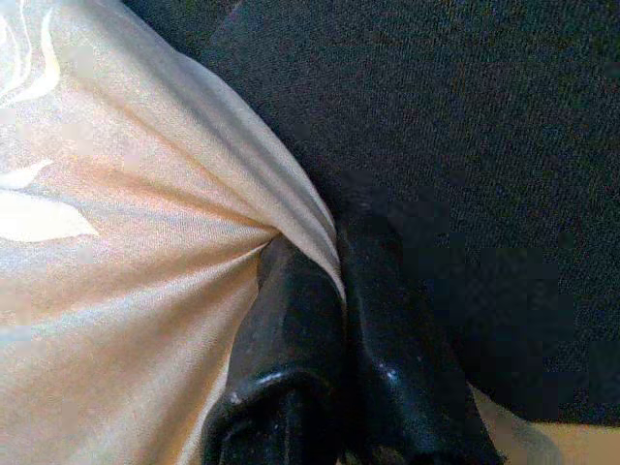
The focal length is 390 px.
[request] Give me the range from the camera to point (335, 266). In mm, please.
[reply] 72 millimetres
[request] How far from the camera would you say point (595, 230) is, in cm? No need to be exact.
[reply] 7 centimetres
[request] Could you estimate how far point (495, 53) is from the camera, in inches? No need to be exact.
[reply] 3 inches
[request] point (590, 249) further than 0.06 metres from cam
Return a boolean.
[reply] True
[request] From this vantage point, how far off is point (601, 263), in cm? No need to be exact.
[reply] 7 centimetres
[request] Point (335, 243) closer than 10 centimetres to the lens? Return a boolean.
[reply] True
